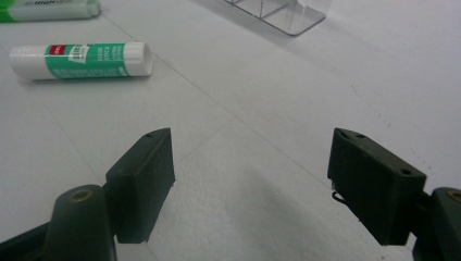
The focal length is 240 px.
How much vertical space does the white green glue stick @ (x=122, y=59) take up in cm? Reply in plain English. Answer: I'd say 2.5cm.
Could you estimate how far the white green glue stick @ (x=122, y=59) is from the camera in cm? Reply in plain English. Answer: It's roughly 17.1cm from the lens.
